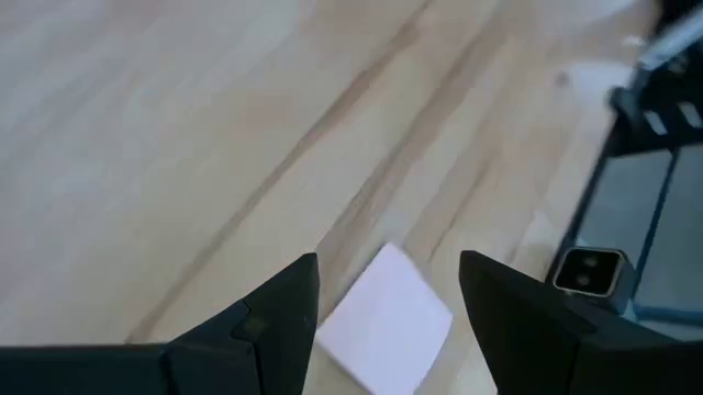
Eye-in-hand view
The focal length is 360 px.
Going by depth from the camera, is the spot at x=182, y=144 the nearer one relative to the spot at x=659, y=54?
Yes
Camera distance of the spot at x=133, y=160 (meters)? Just the number.
0.169
Check if the spot at x=346, y=23 is closer to camera than the spot at x=62, y=36.
No
Distance of the spot at x=120, y=81 from the lens (meters)? Just the number.
0.169
how far away is the spot at x=179, y=312 from the camera in this shot
I need it in meters. Just the number.
0.174
The spot at x=120, y=81 to the spot at x=133, y=160, how far (meters)? Just the number.
0.038
